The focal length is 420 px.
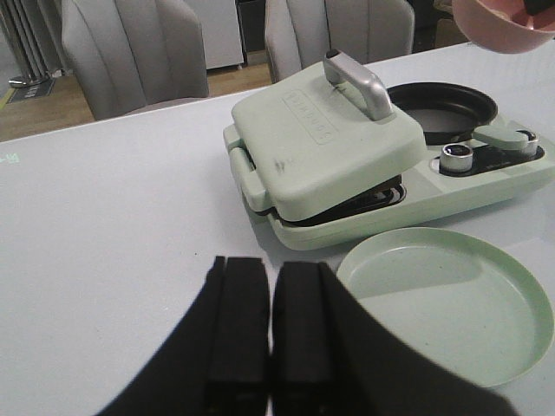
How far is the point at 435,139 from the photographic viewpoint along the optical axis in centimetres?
52.1

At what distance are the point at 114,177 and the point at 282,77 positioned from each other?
2.517 ft

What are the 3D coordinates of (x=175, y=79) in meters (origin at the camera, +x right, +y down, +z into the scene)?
(-0.405, -0.432, 1.683)

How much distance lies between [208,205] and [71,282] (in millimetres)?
186

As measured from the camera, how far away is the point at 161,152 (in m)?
0.716

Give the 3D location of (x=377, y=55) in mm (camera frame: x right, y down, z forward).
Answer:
(322, -431, 1385)

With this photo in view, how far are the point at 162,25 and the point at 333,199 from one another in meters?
1.412

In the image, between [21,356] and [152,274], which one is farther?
[152,274]

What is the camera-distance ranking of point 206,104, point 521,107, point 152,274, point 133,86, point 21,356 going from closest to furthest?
point 21,356 → point 152,274 → point 521,107 → point 206,104 → point 133,86

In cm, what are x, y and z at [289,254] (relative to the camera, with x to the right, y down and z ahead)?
(1.2, 7.4, 47.8)

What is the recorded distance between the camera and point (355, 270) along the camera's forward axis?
0.433m

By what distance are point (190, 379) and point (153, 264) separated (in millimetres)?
442

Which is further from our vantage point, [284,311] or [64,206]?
[64,206]

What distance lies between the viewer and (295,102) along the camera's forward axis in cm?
53.2

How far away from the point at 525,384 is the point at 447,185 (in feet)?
0.660

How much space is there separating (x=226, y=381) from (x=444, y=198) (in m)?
0.422

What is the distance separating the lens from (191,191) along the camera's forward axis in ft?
1.990

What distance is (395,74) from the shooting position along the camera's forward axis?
907 millimetres

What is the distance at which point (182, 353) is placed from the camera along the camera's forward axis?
2.92 inches

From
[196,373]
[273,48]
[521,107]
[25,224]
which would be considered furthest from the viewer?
[273,48]

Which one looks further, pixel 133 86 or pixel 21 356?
pixel 133 86

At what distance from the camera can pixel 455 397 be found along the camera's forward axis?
0.200 feet

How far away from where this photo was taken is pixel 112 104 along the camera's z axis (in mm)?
1577
